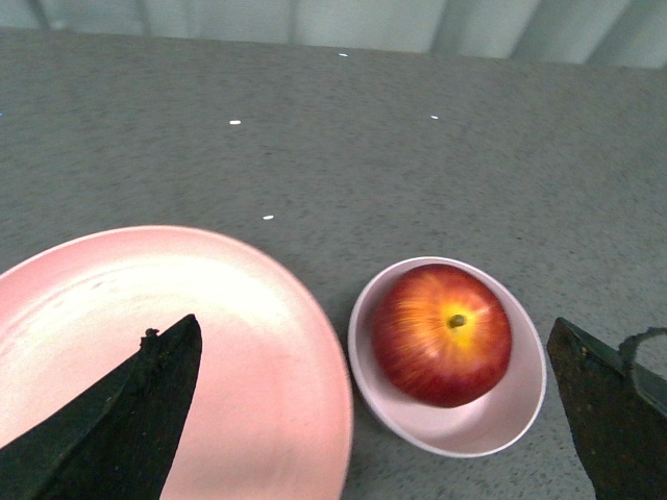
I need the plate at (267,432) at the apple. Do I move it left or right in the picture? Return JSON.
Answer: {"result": "right"}
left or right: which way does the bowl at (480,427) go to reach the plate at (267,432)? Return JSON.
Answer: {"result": "left"}
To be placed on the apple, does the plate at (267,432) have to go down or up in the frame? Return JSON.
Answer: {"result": "up"}
